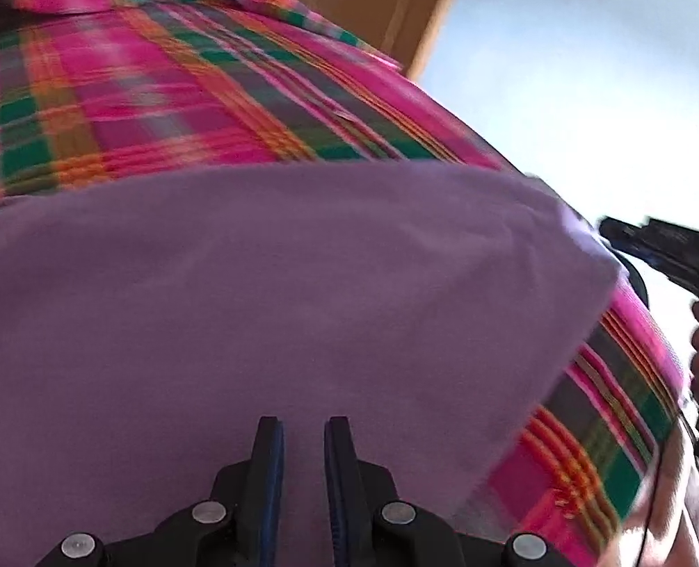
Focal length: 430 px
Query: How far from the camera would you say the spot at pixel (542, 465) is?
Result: 173 millimetres.
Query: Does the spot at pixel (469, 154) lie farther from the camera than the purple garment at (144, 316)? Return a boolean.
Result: True
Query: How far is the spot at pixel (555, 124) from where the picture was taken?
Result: 1236 millimetres.
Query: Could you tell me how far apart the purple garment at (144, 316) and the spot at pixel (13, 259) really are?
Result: 56 millimetres.
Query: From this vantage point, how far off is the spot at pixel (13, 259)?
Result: 118 millimetres.
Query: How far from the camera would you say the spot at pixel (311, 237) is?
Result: 194 millimetres.
